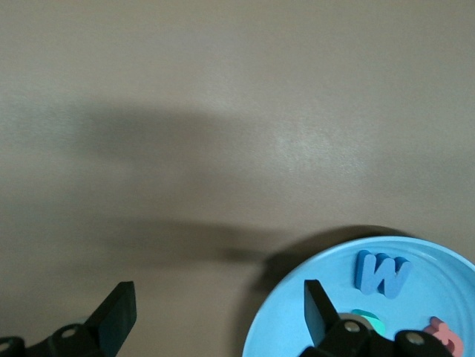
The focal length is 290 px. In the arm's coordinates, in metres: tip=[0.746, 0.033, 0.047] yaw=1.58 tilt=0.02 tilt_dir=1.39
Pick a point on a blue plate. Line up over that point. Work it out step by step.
Blue plate: at (439, 285)
Where the gripper would land: (222, 253)
Error right in the picture ≈ 0.164 m
Error up in the picture ≈ -0.029 m
Picture right, in the arm's axes = (cos(yaw), sin(yaw)) = (cos(1.58), sin(1.58)) = (-0.009, 1.000)
Picture up, in the arm's axes = (-sin(yaw), cos(yaw)) = (-1.000, -0.009)
Move = error right * picture right + error up * picture up = 0.164 * (-0.009, 1.000) + (-0.029) * (-1.000, -0.009) = (0.028, 0.164) m
New position = tip + move = (0.746, 0.033) + (0.028, 0.164) = (0.774, 0.197) m
Distance to move = sqrt(0.028^2 + 0.164^2) = 0.166 m
Already lined up (within 0.02 m)? 0.166 >= 0.02, so no
